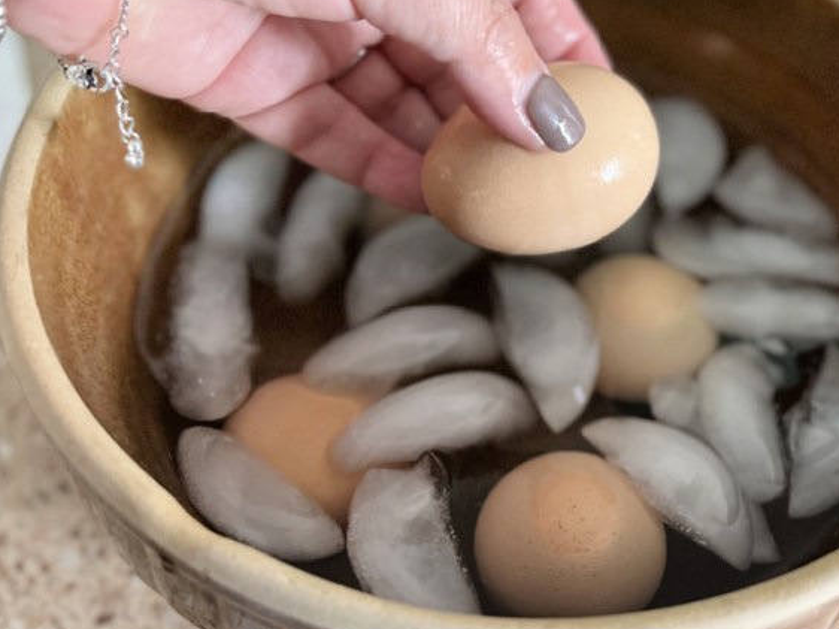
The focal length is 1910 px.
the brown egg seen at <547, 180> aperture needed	4 centimetres
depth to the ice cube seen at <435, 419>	48 centimetres
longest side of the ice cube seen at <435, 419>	5 centimetres
